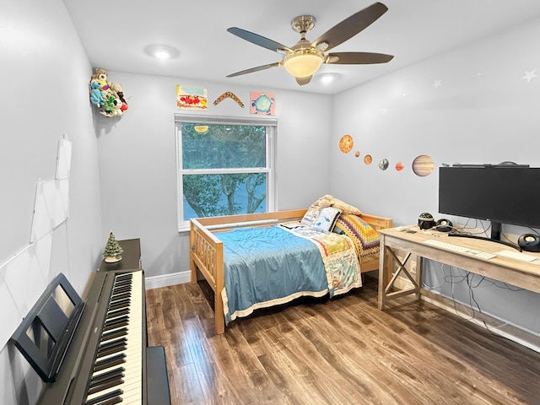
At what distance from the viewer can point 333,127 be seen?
423 centimetres

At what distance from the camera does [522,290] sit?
91.2 inches

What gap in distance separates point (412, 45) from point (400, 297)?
2.37 meters

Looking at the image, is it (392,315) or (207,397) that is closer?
(207,397)

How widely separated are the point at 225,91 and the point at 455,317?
334cm

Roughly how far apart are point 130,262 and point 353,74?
2.91 metres

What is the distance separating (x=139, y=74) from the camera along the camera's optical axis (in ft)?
10.4

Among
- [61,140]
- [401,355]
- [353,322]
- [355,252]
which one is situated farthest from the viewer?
[355,252]

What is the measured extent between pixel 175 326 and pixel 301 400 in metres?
1.32

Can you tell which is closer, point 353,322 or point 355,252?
point 353,322

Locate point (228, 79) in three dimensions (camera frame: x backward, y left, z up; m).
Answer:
(-3.45, 0.48, 1.41)

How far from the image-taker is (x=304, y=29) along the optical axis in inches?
82.7

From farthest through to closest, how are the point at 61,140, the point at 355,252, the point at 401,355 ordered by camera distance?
the point at 355,252, the point at 401,355, the point at 61,140

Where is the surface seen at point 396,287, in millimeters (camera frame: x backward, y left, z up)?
(-3439, -1439, -967)

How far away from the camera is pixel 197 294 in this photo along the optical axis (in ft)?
10.8

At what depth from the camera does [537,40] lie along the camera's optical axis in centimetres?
214

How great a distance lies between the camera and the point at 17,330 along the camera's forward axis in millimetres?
911

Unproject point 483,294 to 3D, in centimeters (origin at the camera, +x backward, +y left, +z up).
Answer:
(-260, -184, -79)

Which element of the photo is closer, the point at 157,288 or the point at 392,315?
the point at 392,315

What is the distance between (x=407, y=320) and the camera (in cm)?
271

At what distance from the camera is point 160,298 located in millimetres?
3205

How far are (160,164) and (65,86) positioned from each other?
166cm

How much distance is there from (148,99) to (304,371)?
2992mm
